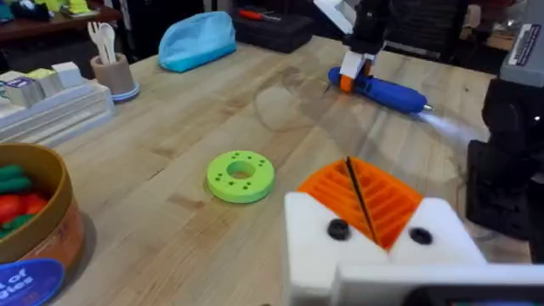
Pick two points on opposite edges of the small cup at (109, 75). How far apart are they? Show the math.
Actual size ≈ 5.5 cm
Endpoints: (97, 80), (128, 68)
Size in pixels = √((128 - 97)² + (80 - 68)²) = 33 px
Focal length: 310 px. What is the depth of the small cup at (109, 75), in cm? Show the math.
Depth = focal length · actual size / size in pixels = 310 · 5.5 / 33 = 51.7 cm
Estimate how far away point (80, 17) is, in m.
1.293
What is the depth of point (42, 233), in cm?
23.7
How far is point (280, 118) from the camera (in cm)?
55.6
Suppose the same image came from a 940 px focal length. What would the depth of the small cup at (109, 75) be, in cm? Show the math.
Depth = focal length · actual size / size in pixels = 940 · 5.5 / 33 = 156.7 cm
